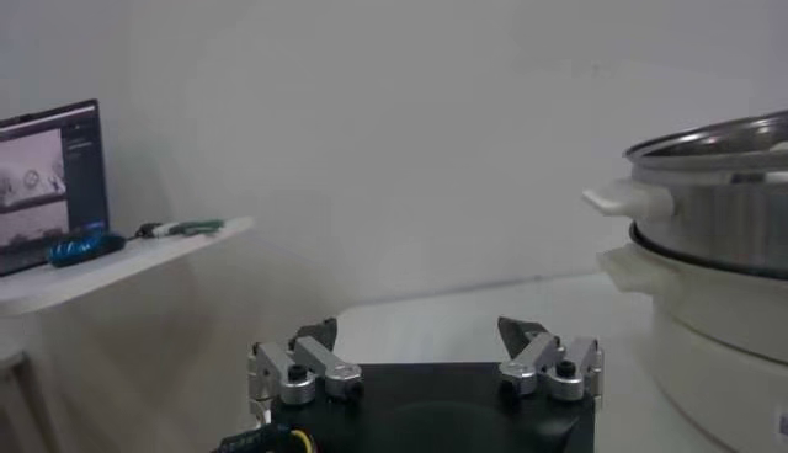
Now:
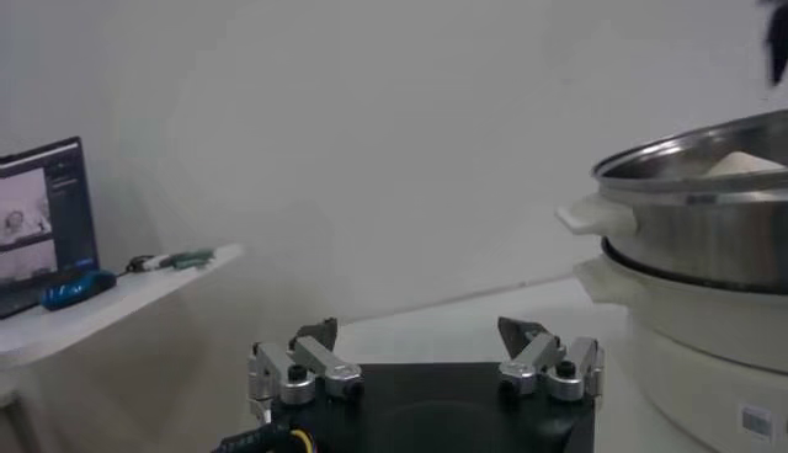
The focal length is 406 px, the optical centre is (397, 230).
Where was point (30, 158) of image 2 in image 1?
[47, 118]
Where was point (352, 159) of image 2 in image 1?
[370, 138]
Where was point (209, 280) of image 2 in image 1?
[218, 252]
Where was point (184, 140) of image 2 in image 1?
[201, 110]
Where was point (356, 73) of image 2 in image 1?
[379, 49]
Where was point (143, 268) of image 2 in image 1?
[152, 234]
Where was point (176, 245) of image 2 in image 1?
[187, 216]
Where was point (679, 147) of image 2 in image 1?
[721, 136]
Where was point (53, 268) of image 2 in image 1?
[65, 230]
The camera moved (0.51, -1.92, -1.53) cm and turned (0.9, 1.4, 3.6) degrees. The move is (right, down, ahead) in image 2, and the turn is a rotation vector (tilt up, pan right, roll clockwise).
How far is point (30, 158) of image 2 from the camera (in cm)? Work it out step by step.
Match in image 1: (47, 118)
Lens distortion: small
Corrected for the turn = (47, 118) rotated by (-0.9, -1.4, -3.6) degrees = (24, 145)
Disparity in y = 145 − 158 = -13 px
Pixels from centre = 145 − 230 = -85 px
Depth = (focal length × move down − pixels from centre × move ahead) / disparity = (406 × (-1.92) − (-85) × (-1.53)) / (-13) = (-779.52 − 130.05) / (-13) = -909.57 / (-13) = 70.0 cm
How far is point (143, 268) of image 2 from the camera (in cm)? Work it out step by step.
Match in image 1: (152, 234)
Lens distortion: small
Corrected for the turn = (152, 234) rotated by (-0.9, -1.4, -3.6) degrees = (139, 256)
Disparity in y = 256 − 268 = -12 px
Pixels from centre = 256 − 230 = 26 px
Depth = (focal length × move down − pixels from centre × move ahead) / disparity = (406 × (-1.92) − 26 × (-1.53)) / (-12) = (-779.52 − (-39.78)) / (-12) = -739.74 / (-12) = 61.6 cm
